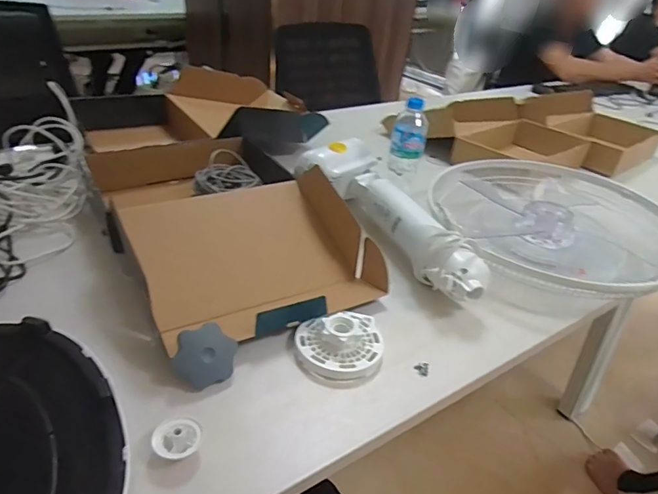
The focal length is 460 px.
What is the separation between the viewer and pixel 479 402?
4.875 ft

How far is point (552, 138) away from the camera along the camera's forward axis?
4.546ft

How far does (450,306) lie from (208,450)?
43.0 centimetres

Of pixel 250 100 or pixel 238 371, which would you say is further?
pixel 250 100

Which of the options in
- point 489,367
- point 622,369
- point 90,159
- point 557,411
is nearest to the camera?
point 489,367

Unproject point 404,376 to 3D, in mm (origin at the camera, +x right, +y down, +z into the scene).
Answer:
(98, 169, 591)

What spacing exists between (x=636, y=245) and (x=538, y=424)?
0.874 metres

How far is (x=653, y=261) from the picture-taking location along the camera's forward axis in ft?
2.725

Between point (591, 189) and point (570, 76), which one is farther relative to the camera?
point (570, 76)

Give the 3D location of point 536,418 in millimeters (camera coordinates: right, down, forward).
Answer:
(692, 573, 1510)

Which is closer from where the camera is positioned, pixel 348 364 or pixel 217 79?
pixel 348 364

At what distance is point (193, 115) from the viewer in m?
1.300

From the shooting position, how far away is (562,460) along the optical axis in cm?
142.9

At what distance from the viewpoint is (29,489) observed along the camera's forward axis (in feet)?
1.334

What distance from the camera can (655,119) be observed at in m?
1.829

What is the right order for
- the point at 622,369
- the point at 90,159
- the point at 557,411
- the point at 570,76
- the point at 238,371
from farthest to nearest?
the point at 570,76
the point at 622,369
the point at 557,411
the point at 90,159
the point at 238,371

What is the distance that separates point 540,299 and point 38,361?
72.6 cm

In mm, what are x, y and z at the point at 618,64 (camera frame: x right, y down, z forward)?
(1356, -840, 2304)

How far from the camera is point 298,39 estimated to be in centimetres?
157.3

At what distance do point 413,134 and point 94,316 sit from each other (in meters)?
0.636

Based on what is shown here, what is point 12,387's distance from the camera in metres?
0.502

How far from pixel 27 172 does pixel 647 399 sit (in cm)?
224.1

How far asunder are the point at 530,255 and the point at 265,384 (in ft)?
1.790
